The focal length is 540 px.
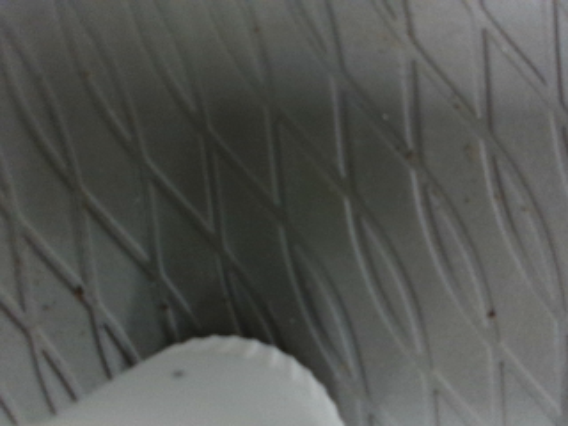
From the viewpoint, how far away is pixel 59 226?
77 millimetres

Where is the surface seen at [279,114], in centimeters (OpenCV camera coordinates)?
(-0.2, -1.4, 7.5)

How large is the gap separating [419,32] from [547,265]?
0.037 m

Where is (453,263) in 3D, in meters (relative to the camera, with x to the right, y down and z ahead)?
(0.023, 0.007, 0.077)

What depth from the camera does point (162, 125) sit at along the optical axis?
7.6 cm

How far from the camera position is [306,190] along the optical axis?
0.251ft

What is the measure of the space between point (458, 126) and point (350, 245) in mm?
22

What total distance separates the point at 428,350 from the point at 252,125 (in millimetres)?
41

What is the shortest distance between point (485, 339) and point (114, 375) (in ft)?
0.176

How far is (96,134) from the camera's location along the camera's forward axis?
76 mm

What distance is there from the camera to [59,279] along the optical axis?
78mm

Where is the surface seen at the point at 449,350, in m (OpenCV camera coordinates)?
(0.023, 0.020, 0.078)

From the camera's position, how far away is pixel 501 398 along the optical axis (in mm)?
79

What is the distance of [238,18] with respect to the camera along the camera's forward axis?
0.243 feet

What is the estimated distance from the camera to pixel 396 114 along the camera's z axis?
0.075 meters

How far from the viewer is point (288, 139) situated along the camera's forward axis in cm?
7.6

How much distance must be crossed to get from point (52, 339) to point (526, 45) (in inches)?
3.07
